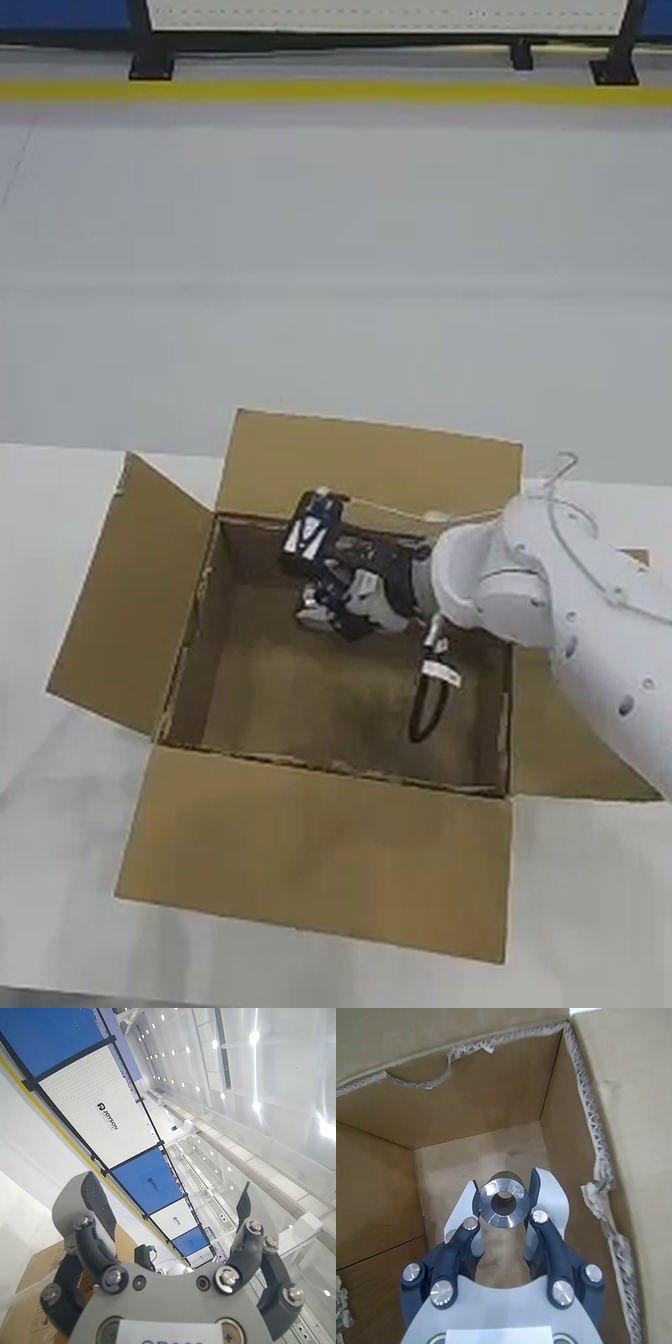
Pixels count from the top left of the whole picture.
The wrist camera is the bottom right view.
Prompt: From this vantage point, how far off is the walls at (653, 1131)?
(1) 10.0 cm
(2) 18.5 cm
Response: (1) 10.0 cm

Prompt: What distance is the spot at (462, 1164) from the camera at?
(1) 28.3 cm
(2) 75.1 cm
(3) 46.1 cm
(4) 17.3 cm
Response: (1) 28.3 cm

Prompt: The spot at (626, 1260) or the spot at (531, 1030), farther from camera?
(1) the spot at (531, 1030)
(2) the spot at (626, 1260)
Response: (1) the spot at (531, 1030)

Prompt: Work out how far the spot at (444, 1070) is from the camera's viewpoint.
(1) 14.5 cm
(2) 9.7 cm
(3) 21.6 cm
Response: (1) 14.5 cm

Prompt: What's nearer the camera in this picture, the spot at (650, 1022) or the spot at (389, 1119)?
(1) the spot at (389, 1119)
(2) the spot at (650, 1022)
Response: (2) the spot at (650, 1022)

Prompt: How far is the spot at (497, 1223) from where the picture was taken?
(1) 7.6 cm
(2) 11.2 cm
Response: (2) 11.2 cm

